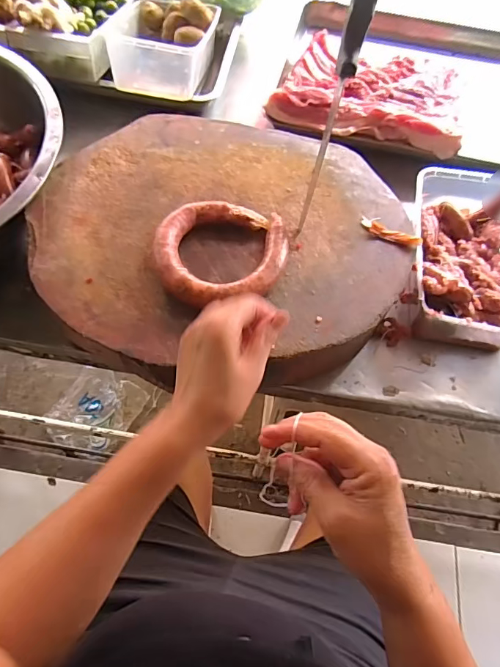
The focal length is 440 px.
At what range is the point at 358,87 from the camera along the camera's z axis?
73.2 centimetres

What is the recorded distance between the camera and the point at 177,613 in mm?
389

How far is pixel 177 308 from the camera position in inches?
18.64

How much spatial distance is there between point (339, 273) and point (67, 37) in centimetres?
56.8

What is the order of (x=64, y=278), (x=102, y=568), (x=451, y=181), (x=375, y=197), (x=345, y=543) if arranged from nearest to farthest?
(x=345, y=543)
(x=102, y=568)
(x=64, y=278)
(x=375, y=197)
(x=451, y=181)

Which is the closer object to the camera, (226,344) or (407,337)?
(226,344)

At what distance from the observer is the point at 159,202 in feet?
1.772

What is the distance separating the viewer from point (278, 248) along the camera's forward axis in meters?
0.498

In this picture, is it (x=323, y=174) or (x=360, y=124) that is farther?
(x=360, y=124)

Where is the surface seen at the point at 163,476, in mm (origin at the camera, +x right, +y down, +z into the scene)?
(-70, 115, 350)

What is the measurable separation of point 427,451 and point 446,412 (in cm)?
89.1

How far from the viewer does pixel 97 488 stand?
0.336 m

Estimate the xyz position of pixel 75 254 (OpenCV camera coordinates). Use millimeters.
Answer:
(-201, -90, 501)

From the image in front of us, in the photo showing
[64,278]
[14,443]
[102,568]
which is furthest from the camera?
[14,443]

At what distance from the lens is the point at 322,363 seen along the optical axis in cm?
50.8

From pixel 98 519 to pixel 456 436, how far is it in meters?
1.230

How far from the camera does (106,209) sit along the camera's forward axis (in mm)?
533

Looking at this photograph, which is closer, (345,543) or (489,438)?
(345,543)

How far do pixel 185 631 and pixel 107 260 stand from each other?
375 mm

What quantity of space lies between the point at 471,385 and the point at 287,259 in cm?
28.7

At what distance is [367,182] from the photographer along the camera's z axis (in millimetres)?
584

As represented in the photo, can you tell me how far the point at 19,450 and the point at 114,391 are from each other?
0.266 metres

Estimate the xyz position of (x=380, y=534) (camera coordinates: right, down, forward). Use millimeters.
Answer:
(83, 129, 279)
